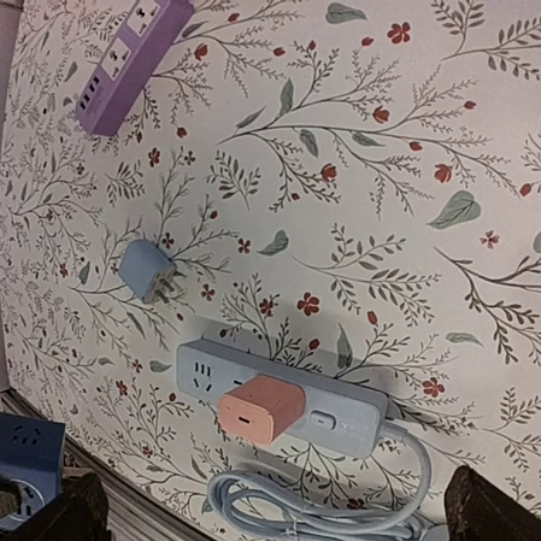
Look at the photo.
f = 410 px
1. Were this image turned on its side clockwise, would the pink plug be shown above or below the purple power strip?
below
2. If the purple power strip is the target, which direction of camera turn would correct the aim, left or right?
left
